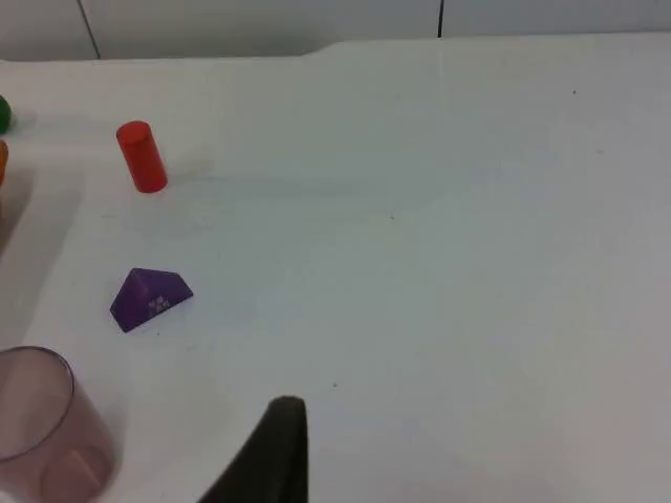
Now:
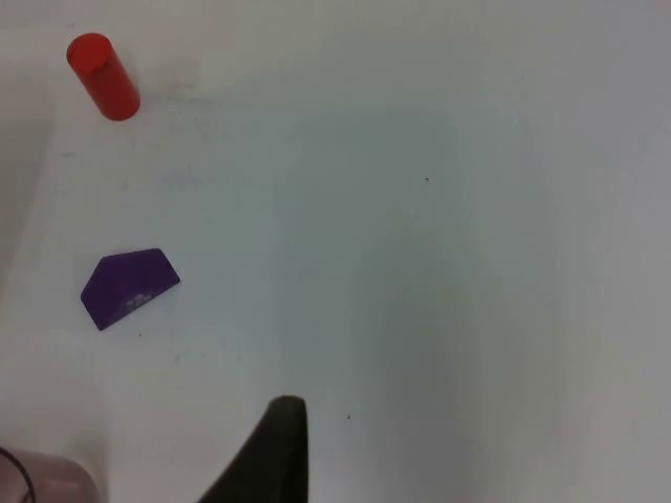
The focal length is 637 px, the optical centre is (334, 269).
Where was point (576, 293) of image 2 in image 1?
[522, 290]
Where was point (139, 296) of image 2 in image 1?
[161, 299]
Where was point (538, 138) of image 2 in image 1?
[480, 190]
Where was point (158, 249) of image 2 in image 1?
[176, 274]
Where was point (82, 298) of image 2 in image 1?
[111, 309]
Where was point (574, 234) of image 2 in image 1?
[516, 250]
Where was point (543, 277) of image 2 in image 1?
[494, 279]
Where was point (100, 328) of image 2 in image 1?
[125, 331]
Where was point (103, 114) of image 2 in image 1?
[136, 186]
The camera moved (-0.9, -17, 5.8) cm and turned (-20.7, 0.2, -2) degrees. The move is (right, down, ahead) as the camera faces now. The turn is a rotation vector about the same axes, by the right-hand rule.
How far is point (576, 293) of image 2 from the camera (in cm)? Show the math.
Same point in image 1: (522, 290)
Lens distortion: small
Corrected for the turn = (522, 290) rotated by (20.7, -0.2, 2) degrees = (533, 59)
Shift in y = 59 - 293 = -234 px
Pixels from centre = 59 - 269 = -210 px
Depth = (focal length * move down - pixels from centre * move ahead) / shift = (637 * (-17) - (-210) * 5.8) / (-234) = (-10829 - (-1218)) / (-234) = -9611 / (-234) = 41.1 cm
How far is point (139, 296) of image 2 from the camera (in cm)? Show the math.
Same point in image 1: (161, 299)
Lens distortion: small
Corrected for the turn = (161, 299) rotated by (20.7, -0.2, 2) degrees = (153, 55)
Shift in y = 55 - 296 = -241 px
Pixels from centre = 55 - 269 = -214 px
Depth = (focal length * move down - pixels from centre * move ahead) / shift = (637 * (-17) - (-214) * 5.8) / (-241) = (-10829 - (-1241.2)) / (-241) = -9587.8 / (-241) = 39.8 cm
